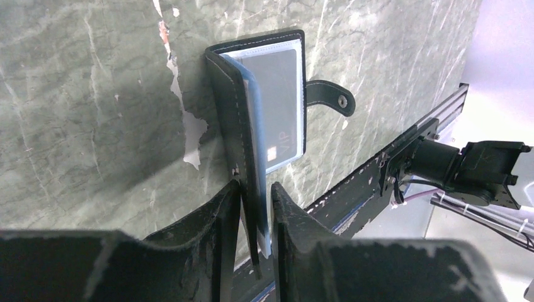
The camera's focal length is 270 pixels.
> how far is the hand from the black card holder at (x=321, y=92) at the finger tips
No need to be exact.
Roughly 108 millimeters.
